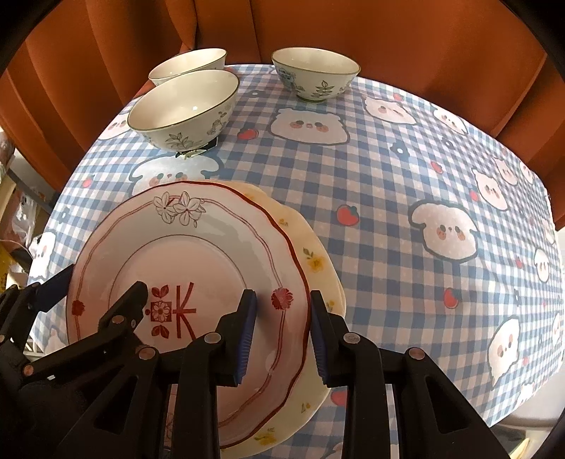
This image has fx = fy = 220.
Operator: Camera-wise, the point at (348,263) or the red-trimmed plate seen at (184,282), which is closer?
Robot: The red-trimmed plate seen at (184,282)
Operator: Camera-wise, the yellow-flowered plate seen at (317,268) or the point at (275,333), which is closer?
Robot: The point at (275,333)
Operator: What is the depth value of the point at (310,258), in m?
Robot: 0.138 m
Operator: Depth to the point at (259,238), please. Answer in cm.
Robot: 12.9 cm
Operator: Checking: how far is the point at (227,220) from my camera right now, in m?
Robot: 0.137 m
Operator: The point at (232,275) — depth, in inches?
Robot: 5.4 in
